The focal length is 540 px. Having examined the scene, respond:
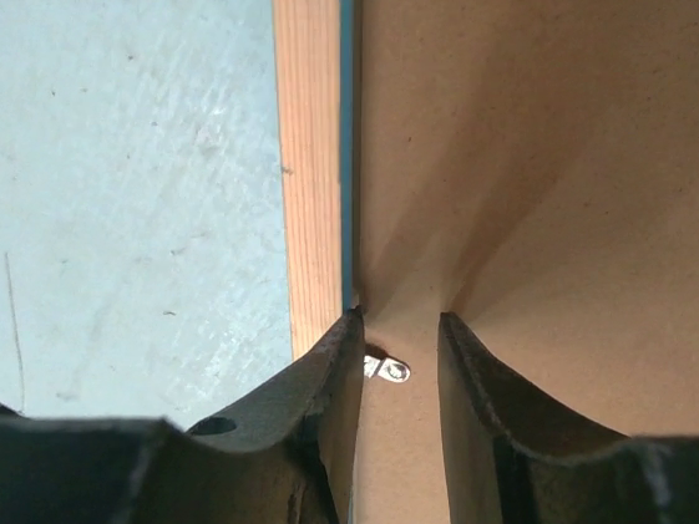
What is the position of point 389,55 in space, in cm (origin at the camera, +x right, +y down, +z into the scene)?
(1.0, -5.0, 13.0)

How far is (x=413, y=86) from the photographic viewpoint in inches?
5.21

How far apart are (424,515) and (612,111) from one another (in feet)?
0.523

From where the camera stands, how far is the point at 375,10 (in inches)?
4.96

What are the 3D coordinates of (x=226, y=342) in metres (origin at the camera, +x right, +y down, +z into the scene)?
(-0.041, 0.027, 0.185)

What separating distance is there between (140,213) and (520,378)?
0.406 ft

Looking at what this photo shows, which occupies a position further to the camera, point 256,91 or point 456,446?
point 256,91

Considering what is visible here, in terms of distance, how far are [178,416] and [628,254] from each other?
167mm

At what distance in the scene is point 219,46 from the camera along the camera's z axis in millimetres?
138

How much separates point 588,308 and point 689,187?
43 millimetres

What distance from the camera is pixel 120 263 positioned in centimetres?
17.8

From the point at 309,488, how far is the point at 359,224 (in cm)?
9.6

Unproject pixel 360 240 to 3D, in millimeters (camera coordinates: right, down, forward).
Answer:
(4, -6, 156)

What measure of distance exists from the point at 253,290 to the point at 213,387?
0.153 feet

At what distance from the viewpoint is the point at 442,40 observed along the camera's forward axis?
12.6cm

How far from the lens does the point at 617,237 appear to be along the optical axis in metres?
0.138

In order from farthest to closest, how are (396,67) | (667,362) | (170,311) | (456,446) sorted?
(170,311) → (667,362) → (396,67) → (456,446)

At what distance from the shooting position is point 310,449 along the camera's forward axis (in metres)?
0.067

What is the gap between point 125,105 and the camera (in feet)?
0.498

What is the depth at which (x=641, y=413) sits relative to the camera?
0.161 meters

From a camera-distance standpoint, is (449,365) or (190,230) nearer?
(449,365)

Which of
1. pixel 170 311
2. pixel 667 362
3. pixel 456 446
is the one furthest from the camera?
pixel 170 311

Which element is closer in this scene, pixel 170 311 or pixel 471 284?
pixel 471 284
